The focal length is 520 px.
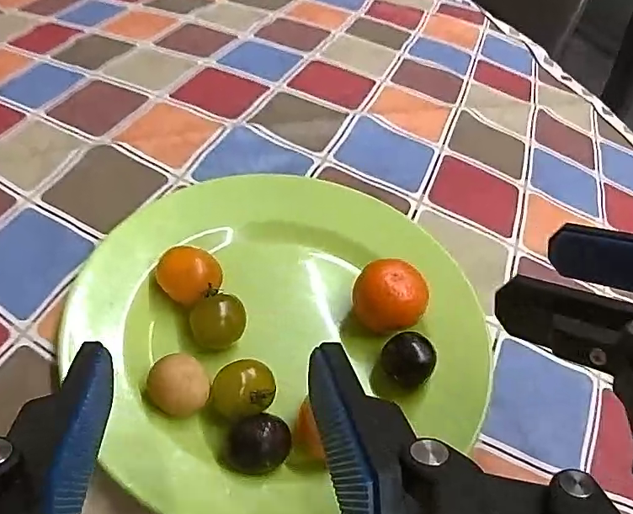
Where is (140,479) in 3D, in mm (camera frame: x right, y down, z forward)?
(-68, 93, 190)

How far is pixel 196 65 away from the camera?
446 mm

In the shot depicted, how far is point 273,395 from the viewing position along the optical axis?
0.23 meters

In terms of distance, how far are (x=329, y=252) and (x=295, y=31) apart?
1.056 ft

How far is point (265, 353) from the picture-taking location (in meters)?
0.26

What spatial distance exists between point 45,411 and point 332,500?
0.489 feet

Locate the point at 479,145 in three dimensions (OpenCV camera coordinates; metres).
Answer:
(0.142, -0.091, 0.423)

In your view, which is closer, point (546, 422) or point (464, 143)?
point (546, 422)

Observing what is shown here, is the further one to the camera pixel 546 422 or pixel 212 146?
pixel 212 146

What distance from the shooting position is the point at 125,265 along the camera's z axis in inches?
10.37

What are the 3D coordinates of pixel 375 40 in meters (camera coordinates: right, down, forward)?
(0.073, -0.234, 0.535)

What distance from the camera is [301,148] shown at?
38.1 cm

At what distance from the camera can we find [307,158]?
373 mm

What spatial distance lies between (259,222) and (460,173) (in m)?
0.18

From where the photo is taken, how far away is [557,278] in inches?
12.98

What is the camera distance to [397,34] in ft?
1.82

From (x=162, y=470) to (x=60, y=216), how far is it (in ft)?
0.61

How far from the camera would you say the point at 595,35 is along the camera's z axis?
1399mm

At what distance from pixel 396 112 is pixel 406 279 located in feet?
0.73

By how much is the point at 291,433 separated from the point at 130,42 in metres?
0.42

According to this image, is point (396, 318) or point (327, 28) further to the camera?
point (327, 28)

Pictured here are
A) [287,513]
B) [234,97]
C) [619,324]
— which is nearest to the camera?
[619,324]

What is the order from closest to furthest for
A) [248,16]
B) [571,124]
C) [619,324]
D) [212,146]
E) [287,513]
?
[619,324], [287,513], [212,146], [571,124], [248,16]
